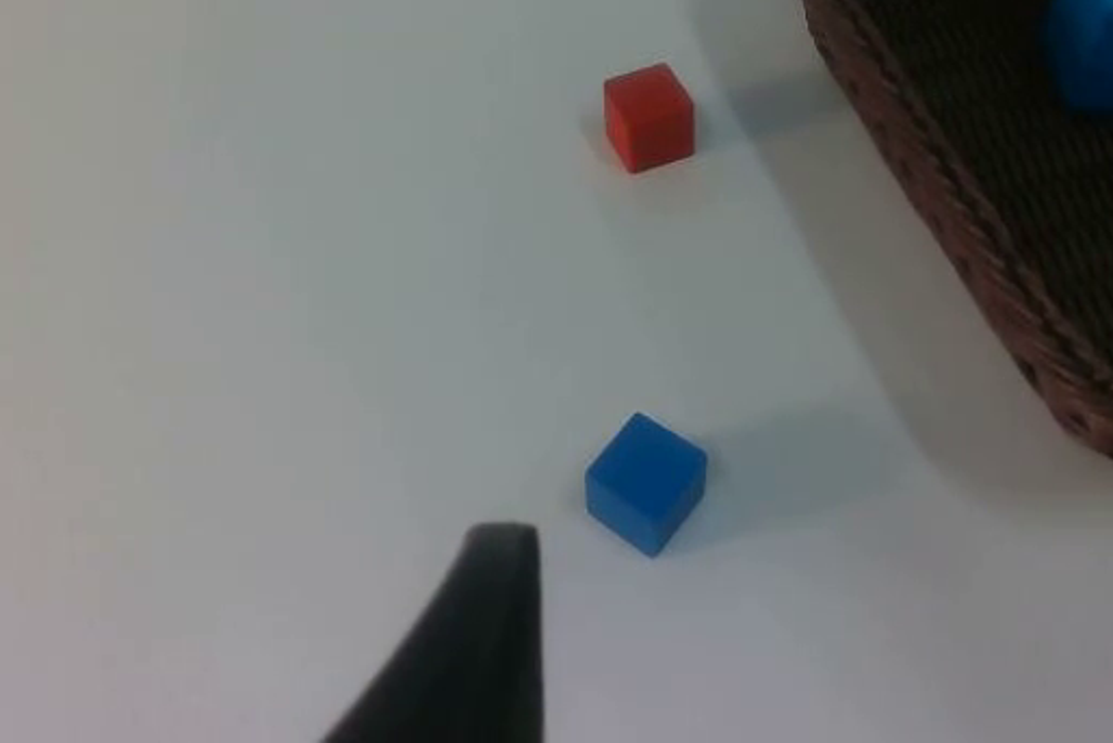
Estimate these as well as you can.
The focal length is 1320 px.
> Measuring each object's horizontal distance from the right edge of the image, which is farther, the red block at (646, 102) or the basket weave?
The red block.
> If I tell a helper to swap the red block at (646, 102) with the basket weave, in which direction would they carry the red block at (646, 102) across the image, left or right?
Right.
